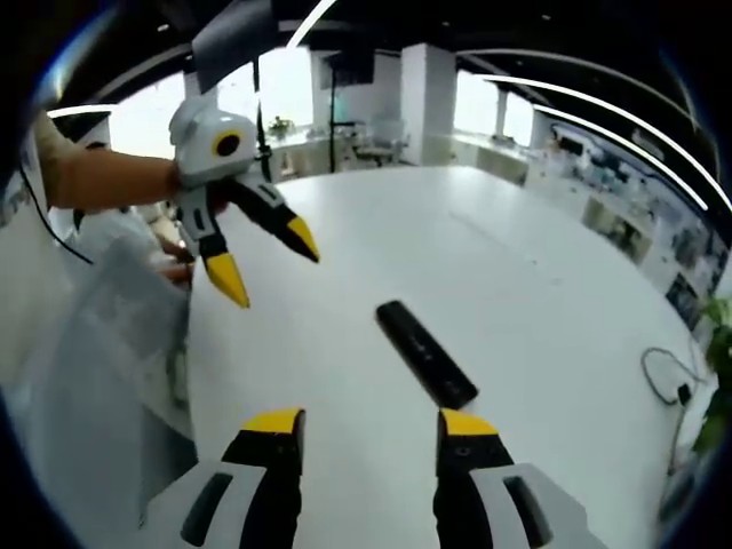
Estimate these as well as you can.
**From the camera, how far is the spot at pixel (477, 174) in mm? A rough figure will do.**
902 mm

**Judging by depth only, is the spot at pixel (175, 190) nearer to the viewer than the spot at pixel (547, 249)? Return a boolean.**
true

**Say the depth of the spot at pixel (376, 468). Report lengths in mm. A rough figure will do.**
167 mm

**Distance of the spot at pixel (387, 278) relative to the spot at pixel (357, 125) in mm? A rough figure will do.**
1878 mm

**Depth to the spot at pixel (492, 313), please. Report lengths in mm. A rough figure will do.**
299 mm

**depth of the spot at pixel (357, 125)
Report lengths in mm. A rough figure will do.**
1647 mm

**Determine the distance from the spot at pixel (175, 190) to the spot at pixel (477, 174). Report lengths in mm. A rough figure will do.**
1084 mm

